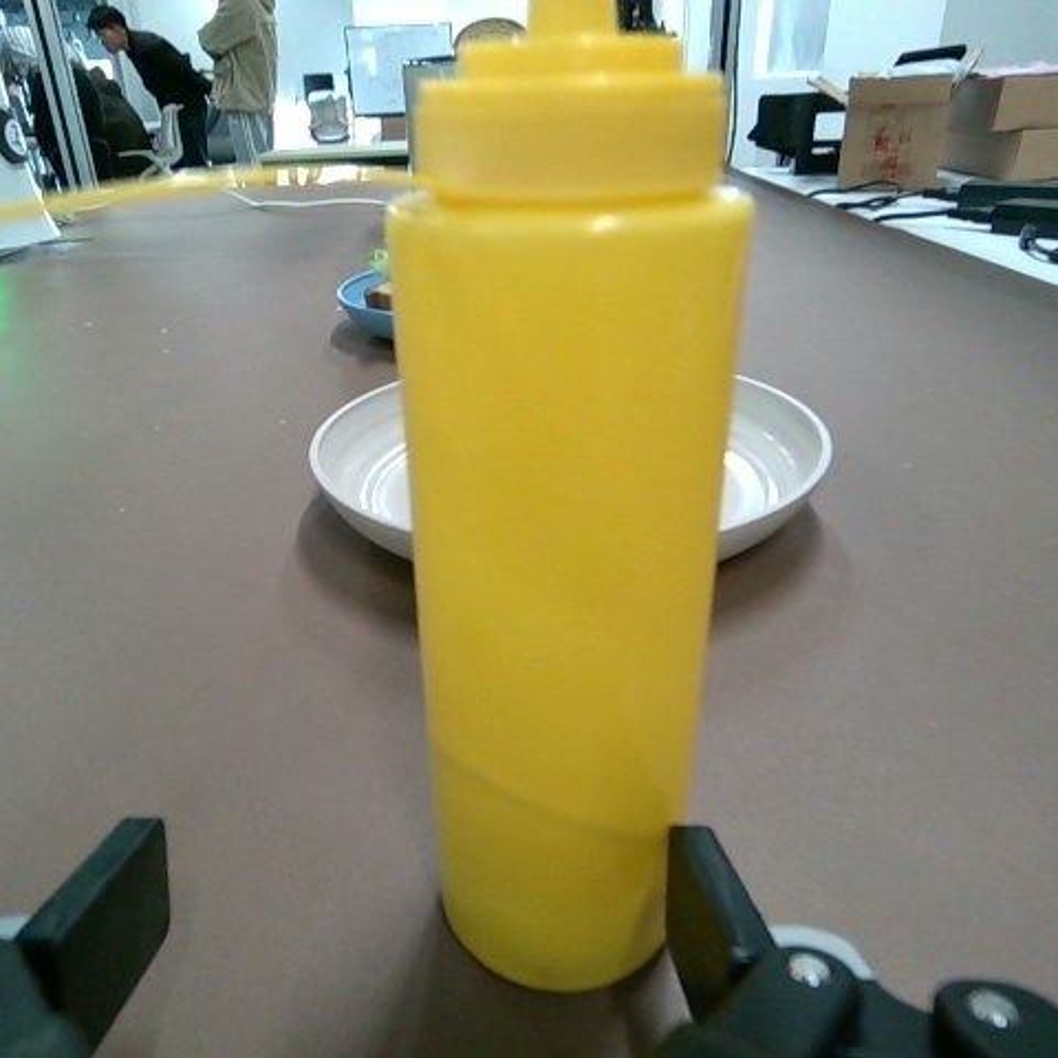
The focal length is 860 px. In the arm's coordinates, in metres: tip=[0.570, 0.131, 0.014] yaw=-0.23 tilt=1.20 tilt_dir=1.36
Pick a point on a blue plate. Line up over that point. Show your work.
Blue plate: pixel (375, 320)
Spot straight below the gripper: (434, 911)
Offset right in the image ≈ -0.053 m
Offset up in the image ≈ 0.423 m
Image right, in the arm's axes = (cos(yaw), sin(yaw)) = (cos(-0.23), sin(-0.23)) = (0.974, -0.228)
Image up, in the arm's axes = (-sin(yaw), cos(yaw)) = (0.228, 0.974)
Move = offset right * image right + offset up * image up = -0.053 * (0.974, -0.228) + 0.423 * (0.228, 0.974) = (0.045, 0.424) m
Target = tip + move = (0.570, 0.131) + (0.045, 0.424) = (0.615, 0.555) m
Distance to move = sqrt(0.045^2 + 0.424^2) = 0.426 m
Lined up already (within 0.02 m)? 0.426 >= 0.02, so no
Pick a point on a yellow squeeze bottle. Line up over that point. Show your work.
Yellow squeeze bottle: pixel (567, 247)
Spot straight below the gripper: (434, 911)
Offset right in the image ≈ 0.026 m
Offset up in the image ≈ -0.024 m, ignoring height (the point only appears above the landing spot because of the viewpoint)
Image right, in the arm's axes = (cos(yaw), sin(yaw)) = (cos(-0.23), sin(-0.23)) = (0.974, -0.228)
Image up, in the arm's axes = (-sin(yaw), cos(yaw)) = (0.228, 0.974)
Move = offset right * image right + offset up * image up = 0.026 * (0.974, -0.228) + (-0.024) * (0.228, 0.974) = (0.020, -0.029) m
Target = tip + move = (0.570, 0.131) + (0.020, -0.029) = (0.590, 0.102) m
Distance to move = sqrt(0.020^2 + (-0.029)^2) = 0.035 m
Lined up already (within 0.02 m)? 0.035 >= 0.02, so no
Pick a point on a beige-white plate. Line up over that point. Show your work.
Beige-white plate: pixel (781, 450)
Spot straight below the gripper: (434, 911)
Offset right in the image ≈ 0.130 m
Offset up in the image ≈ 0.194 m
Image right, in the arm's axes = (cos(yaw), sin(yaw)) = (cos(-0.23), sin(-0.23)) = (0.974, -0.228)
Image up, in the arm's axes = (-sin(yaw), cos(yaw)) = (0.228, 0.974)
Move = offset right * image right + offset up * image up = 0.130 * (0.974, -0.228) + 0.194 * (0.228, 0.974) = (0.171, 0.159) m
Target = tip + move = (0.570, 0.131) + (0.171, 0.159) = (0.741, 0.290) m
Distance to move = sqrt(0.171^2 + 0.159^2) = 0.233 m
Lined up already (within 0.02 m)? 0.233 >= 0.02, so no
